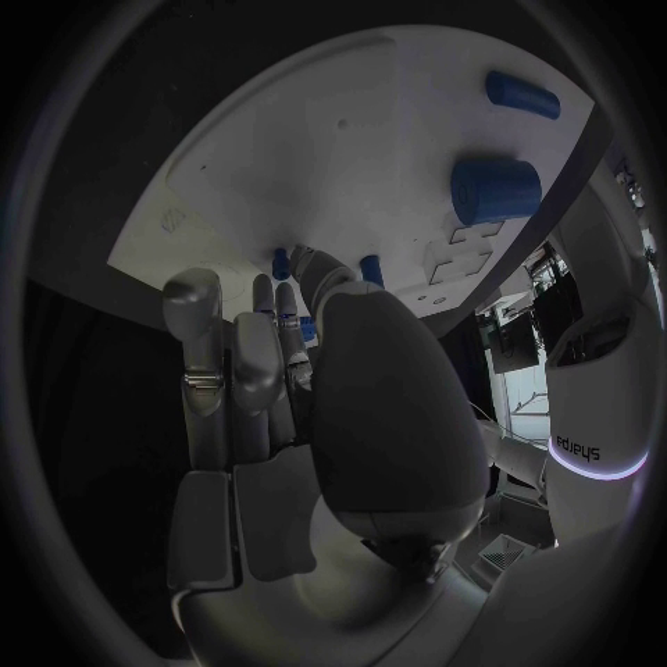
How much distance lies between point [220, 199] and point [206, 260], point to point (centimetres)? 6.9
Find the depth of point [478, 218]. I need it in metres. 0.083
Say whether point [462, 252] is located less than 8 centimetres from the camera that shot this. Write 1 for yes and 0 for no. 0
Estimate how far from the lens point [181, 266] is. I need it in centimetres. 12.1
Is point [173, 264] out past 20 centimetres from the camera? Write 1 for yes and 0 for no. 0
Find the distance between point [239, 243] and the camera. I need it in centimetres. 10.3
